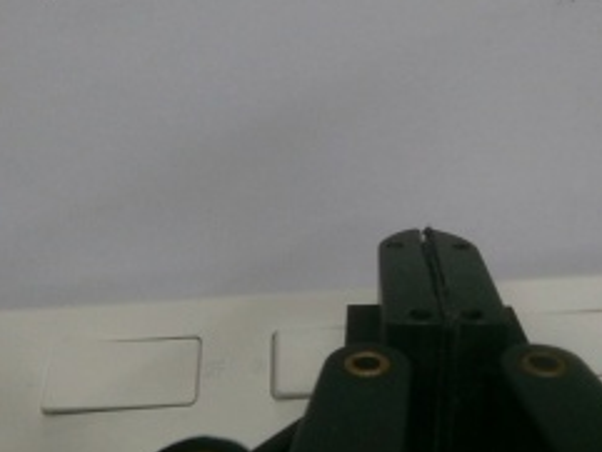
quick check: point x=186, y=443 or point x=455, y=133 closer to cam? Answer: point x=186, y=443
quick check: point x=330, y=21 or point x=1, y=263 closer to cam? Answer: point x=1, y=263
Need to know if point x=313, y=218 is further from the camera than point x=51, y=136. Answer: no
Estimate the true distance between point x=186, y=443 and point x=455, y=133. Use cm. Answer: 13.1 centimetres
